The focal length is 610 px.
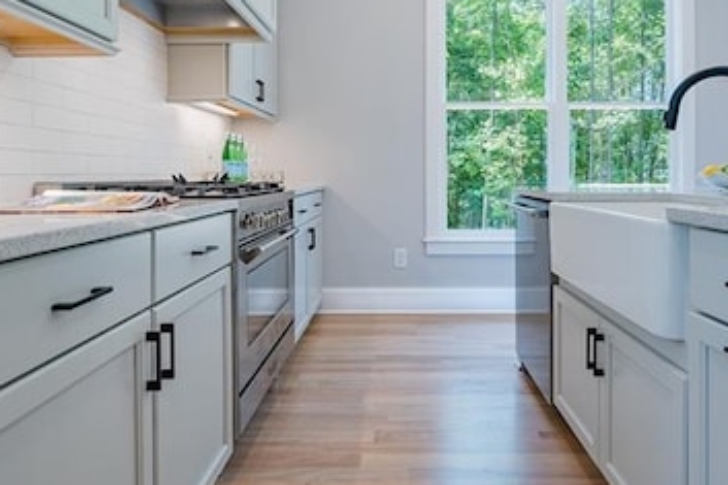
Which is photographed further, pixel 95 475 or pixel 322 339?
pixel 322 339

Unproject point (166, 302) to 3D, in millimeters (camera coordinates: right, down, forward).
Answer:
(-450, 130, 1453)

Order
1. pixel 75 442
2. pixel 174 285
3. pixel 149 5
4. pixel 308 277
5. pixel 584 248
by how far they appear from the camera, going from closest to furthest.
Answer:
pixel 75 442
pixel 174 285
pixel 584 248
pixel 149 5
pixel 308 277

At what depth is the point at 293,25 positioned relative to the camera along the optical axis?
4.05 metres

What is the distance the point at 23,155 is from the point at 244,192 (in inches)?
28.9

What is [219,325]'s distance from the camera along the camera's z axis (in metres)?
1.88

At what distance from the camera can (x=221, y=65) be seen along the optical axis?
294 cm

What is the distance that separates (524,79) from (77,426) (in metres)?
3.74

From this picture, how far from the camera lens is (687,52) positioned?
3.99 m

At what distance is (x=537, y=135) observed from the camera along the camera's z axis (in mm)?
4187

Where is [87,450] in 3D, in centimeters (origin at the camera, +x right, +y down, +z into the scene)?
(-47, 35, 113)

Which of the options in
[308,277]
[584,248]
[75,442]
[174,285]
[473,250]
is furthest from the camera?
[473,250]

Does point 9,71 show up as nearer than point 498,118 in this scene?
Yes

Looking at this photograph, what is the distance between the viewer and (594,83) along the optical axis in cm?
412

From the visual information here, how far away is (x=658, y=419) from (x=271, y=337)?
58.0 inches

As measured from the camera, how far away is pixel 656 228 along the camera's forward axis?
132cm

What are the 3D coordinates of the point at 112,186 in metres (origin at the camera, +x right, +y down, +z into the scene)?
(-0.88, -0.20, 2.19)

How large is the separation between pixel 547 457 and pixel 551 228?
774 millimetres

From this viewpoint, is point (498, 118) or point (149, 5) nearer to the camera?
point (149, 5)

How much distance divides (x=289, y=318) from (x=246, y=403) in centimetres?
79

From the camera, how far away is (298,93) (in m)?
4.10

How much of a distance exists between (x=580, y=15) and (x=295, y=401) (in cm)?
319

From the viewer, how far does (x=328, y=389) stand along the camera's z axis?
280 cm
